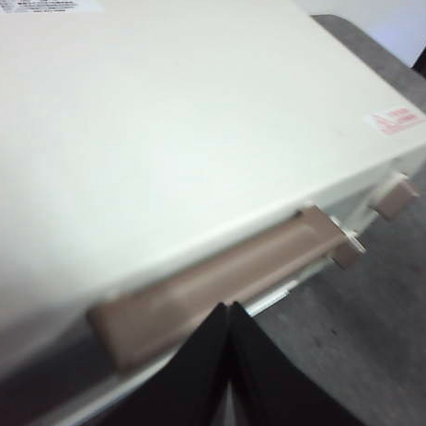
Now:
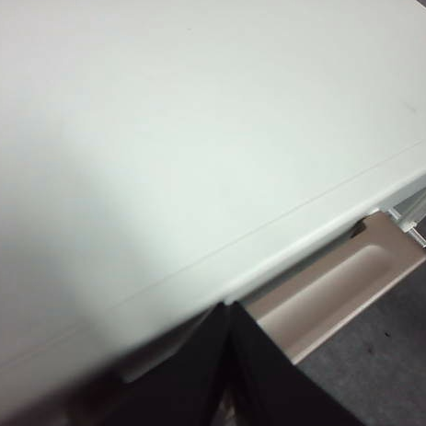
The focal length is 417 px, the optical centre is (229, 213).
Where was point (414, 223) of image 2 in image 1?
[354, 232]
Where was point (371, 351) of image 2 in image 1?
[319, 345]
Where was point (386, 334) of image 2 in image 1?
[333, 332]
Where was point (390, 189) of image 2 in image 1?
[318, 186]
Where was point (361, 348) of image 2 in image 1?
[310, 342]
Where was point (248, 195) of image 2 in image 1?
[215, 182]
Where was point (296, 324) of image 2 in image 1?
[245, 271]
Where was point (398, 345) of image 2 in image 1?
[343, 341]
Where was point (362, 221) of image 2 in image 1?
[299, 209]
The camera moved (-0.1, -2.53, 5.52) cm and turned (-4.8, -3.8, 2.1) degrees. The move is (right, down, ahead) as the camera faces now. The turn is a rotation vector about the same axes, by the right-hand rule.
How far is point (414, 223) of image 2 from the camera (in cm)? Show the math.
Match in image 1: (354, 232)
Lens distortion: small
Without the rotation = (354, 232) rotated by (4.8, 3.8, -2.1) degrees = (385, 192)
Shift in y = 192 - 223 = -31 px
Pixels from centre = 192 - 213 = -21 px
Depth = (focal length × move down - pixels from centre × move ahead) / shift = (417 × (-2.53) - (-21) × 5.52) / (-31) = (-1055.01 - (-115.92)) / (-31) = -939.09 / (-31) = 30.3 cm
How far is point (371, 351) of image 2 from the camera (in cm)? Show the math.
Match in image 1: (319, 345)
Lens distortion: small
Without the rotation = (319, 345) rotated by (4.8, 3.8, -2.1) degrees = (350, 306)
Shift in y = 306 - 351 = -45 px
Pixels from centre = 306 - 213 = 93 px
Depth = (focal length × move down - pixels from centre × move ahead) / shift = (417 × (-2.53) - 93 × 5.52) / (-45) = (-1055.01 - 513.36) / (-45) = -1568.37 / (-45) = 34.9 cm
